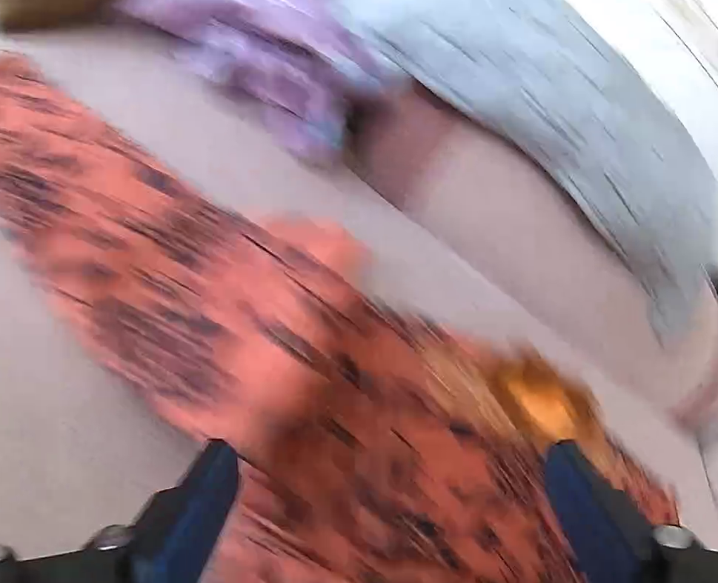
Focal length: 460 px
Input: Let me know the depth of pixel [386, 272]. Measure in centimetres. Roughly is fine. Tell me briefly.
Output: Around 41 cm.
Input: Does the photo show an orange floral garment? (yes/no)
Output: Yes
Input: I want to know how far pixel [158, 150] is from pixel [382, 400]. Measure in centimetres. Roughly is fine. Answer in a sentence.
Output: I get 25 cm.
